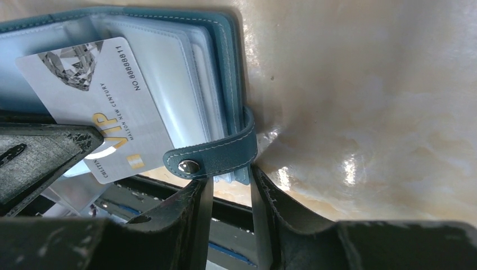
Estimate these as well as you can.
the card distance to camera ... 12.5 centimeters
the card width, estimated ... 5.2 centimeters
